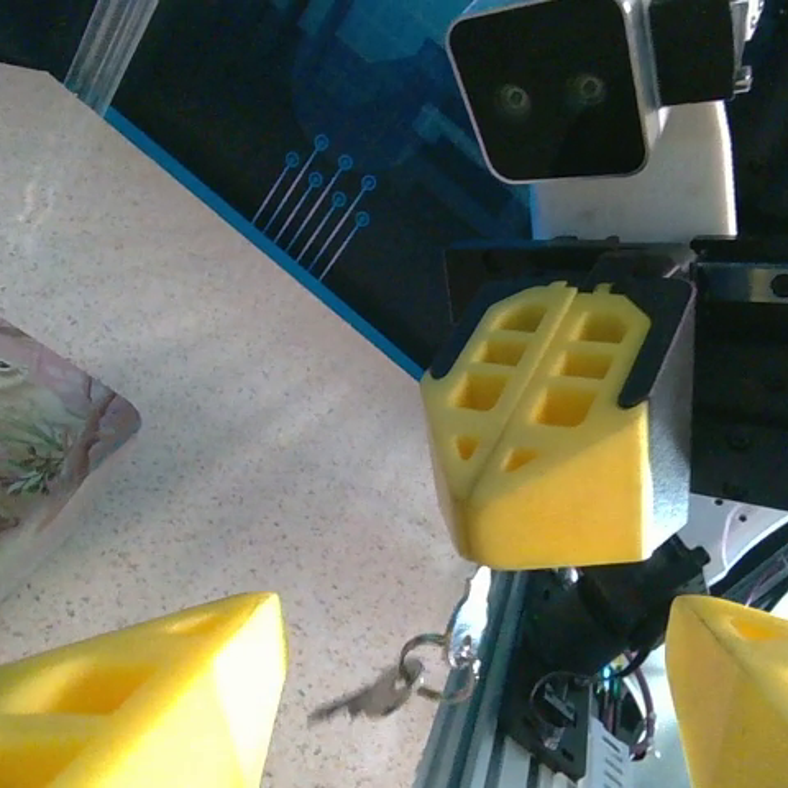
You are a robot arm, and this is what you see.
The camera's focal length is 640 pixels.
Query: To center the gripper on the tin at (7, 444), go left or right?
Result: Left.
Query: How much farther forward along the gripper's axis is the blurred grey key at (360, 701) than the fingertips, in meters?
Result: Approx. 0.18 m.
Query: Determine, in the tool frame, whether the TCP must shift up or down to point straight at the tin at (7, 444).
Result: Down.
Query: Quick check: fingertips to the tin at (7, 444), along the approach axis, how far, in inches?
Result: Approx. 5 in.
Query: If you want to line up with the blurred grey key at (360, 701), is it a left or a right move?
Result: Left.
